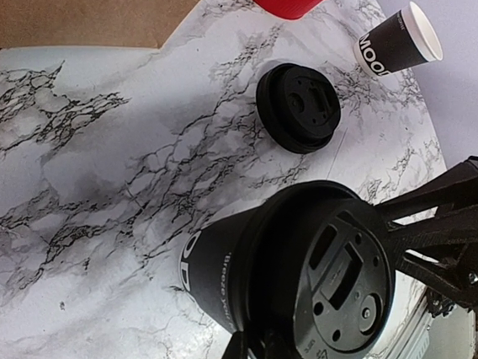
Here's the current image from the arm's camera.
**Distance from the jaw tips to the marble along the approach axis (mm)?**
106 millimeters in the pointing direction.

**Is the black lid at a distance of less than 400 millimeters from the tips of the gripper fingers?**
Yes

**Would the jaws have to travel up or down in the wrist-cam image to be aimed directly at the red cup?**
Up in the wrist-cam view.

